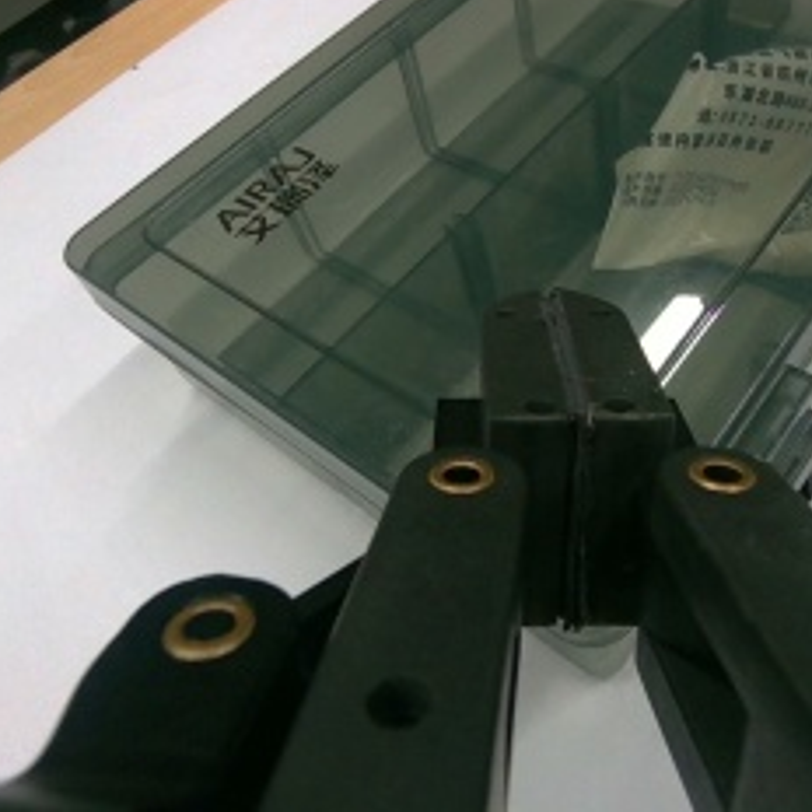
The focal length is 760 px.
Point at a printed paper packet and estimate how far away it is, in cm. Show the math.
Position in the image: (778, 159)
Opposite edges: (761, 270), (769, 50)
Size in the image = √((769 - 761)² + (270 - 50)²) = 220 px
Actual size ≈ 4.7 cm
Depth = focal length · actual size / size in the image = 760 · 4.7 / 220 = 16.2 cm
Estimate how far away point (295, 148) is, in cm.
18.6
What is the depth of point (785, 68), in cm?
15.7
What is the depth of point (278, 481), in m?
0.170
